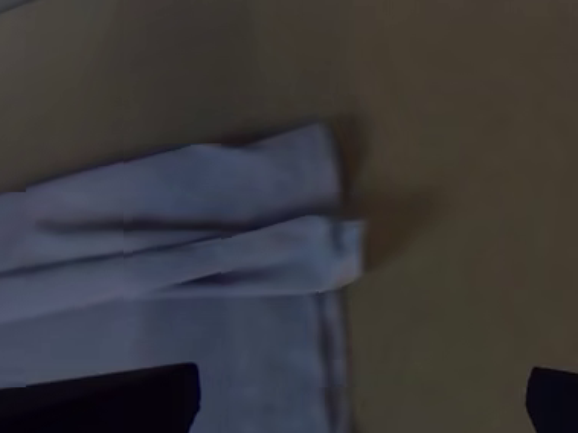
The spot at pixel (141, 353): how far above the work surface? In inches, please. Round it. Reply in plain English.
Measured up from the work surface, the spot at pixel (141, 353) is at 0 inches.

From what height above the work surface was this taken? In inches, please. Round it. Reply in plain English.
The lens's height over the work surface is 12 inches.

